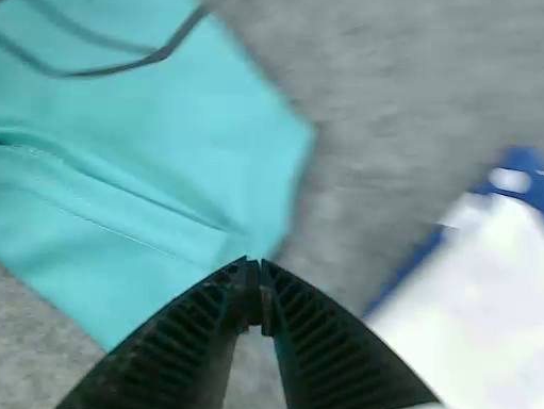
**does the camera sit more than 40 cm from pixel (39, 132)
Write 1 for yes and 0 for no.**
0

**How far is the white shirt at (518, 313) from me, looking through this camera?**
23 cm

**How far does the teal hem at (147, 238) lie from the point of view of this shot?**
22 cm

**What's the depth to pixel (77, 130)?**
21 cm

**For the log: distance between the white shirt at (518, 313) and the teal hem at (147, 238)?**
18 cm

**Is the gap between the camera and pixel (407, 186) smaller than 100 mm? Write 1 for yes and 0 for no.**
0

